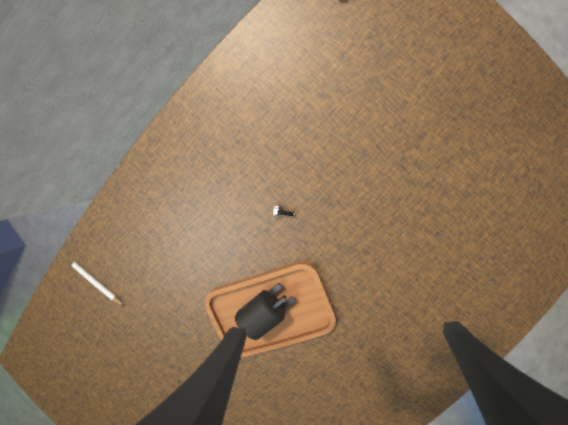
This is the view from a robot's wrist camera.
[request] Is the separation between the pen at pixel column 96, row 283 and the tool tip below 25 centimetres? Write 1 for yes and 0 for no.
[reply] 0
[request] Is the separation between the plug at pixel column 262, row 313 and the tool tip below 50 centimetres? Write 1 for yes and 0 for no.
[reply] 1
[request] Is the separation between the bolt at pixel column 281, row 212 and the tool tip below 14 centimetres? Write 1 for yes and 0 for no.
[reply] 0
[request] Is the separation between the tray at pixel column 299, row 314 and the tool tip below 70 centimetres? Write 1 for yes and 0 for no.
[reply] 1
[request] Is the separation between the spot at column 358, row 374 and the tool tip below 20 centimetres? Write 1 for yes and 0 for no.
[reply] 0
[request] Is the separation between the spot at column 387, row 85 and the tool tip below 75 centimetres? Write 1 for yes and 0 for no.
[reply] 1
